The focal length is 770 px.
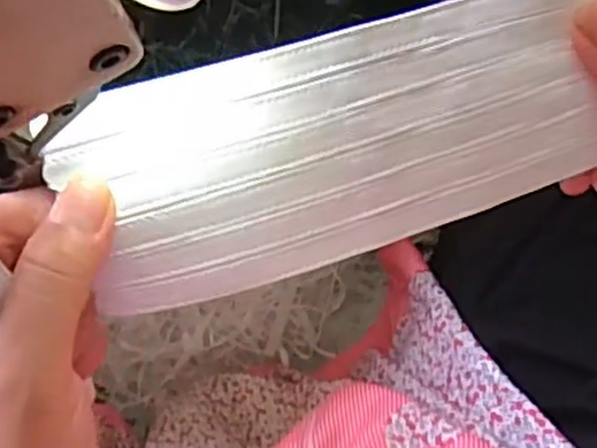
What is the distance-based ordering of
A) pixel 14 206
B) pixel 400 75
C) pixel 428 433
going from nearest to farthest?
pixel 14 206, pixel 400 75, pixel 428 433

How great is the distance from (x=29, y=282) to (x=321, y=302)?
0.55 meters

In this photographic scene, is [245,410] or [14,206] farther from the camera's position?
[245,410]

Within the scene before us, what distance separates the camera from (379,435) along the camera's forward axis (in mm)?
489

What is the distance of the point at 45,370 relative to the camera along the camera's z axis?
0.713 feet

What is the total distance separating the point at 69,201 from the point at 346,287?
1.953 feet

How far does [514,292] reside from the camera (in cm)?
51.6

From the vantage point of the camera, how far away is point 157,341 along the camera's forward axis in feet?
2.49

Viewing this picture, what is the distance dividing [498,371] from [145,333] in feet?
1.26

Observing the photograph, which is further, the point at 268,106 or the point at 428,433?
the point at 428,433

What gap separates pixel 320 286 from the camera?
76.0 cm

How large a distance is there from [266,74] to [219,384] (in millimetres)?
440

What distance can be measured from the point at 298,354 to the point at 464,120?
0.53 m

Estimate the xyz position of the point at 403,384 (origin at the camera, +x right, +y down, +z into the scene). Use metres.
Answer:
(0.077, 0.117, 0.556)

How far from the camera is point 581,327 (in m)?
0.49

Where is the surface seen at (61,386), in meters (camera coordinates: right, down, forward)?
(-0.068, 0.047, 0.224)

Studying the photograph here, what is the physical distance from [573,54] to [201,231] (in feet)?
0.50

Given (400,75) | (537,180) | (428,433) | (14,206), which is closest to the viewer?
(14,206)

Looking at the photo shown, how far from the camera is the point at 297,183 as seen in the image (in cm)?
25.9

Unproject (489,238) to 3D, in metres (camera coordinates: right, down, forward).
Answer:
(0.134, 0.010, 0.538)

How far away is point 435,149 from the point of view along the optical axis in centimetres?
27.6

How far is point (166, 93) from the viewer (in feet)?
0.78

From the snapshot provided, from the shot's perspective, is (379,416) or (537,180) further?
(379,416)
